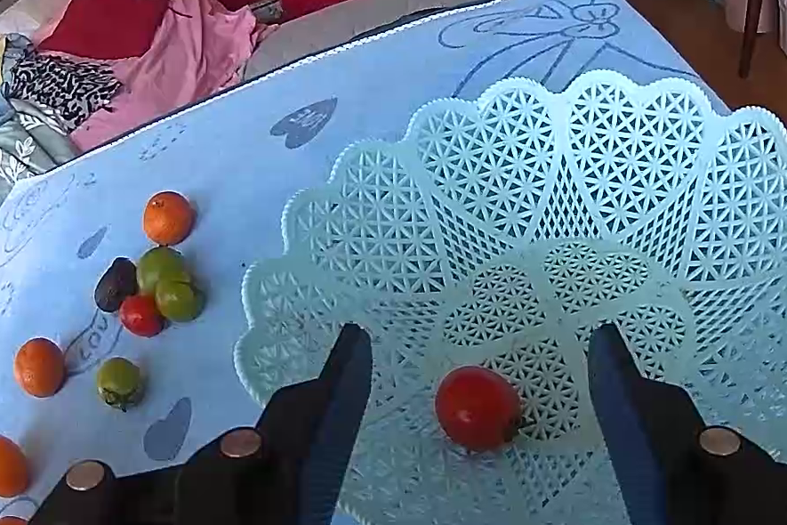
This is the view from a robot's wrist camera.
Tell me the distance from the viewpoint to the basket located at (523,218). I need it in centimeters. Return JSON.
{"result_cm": 26.2}
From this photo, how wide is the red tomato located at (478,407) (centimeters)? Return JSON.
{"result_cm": 3.0}
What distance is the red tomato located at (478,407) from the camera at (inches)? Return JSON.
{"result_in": 6.6}
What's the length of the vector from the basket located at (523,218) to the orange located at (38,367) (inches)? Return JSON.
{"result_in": 12.4}
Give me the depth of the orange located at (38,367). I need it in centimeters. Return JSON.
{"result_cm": 25.3}
